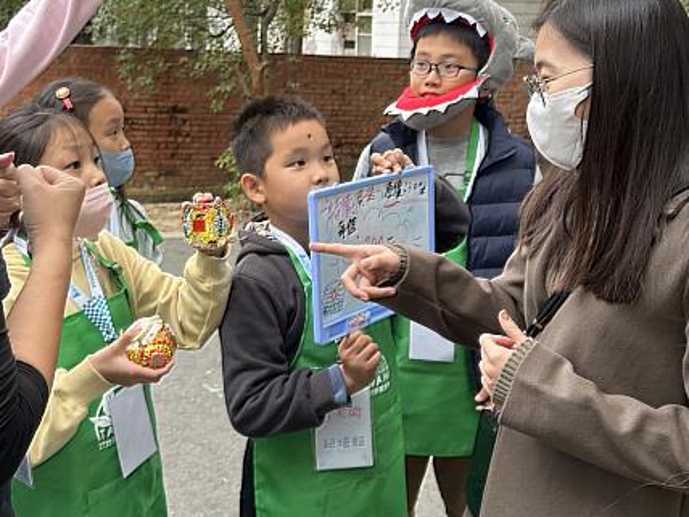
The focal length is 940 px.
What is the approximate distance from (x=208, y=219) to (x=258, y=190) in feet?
0.92

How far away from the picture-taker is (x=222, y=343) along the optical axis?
239 cm

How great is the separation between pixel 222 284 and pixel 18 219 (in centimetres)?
52

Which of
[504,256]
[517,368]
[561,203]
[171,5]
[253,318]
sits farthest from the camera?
[171,5]

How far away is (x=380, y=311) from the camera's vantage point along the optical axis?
8.05 ft

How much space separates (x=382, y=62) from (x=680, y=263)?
1187 cm

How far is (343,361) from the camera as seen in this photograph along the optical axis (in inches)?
88.5

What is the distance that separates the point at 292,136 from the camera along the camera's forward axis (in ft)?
8.22

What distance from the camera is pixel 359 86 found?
515 inches

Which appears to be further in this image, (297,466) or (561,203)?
(297,466)

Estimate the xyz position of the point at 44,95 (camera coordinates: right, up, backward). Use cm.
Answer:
(-96, 52, -293)

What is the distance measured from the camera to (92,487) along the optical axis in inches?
84.1

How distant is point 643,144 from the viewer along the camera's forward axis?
169cm

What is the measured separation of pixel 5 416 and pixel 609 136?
3.65 ft

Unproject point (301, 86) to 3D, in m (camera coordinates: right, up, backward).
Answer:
(-0.58, 2.35, -12.67)

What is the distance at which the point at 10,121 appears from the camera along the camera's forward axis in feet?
7.42

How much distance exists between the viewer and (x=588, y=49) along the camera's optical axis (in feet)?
5.66

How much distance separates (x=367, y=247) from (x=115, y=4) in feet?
31.3

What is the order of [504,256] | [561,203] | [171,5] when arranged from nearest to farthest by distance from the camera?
[561,203] < [504,256] < [171,5]

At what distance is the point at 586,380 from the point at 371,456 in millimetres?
929

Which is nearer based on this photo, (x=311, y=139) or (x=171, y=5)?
(x=311, y=139)

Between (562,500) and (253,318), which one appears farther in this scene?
(253,318)

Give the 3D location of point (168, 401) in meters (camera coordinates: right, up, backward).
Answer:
(-0.92, -0.74, -4.93)
